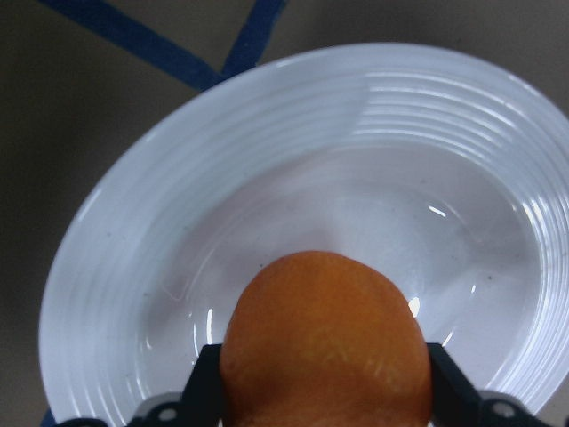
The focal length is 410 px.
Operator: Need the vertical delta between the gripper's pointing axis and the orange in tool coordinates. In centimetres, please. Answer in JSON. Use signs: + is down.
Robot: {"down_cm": -2.3}
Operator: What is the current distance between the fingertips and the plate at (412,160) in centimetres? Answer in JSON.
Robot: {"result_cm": 8.5}
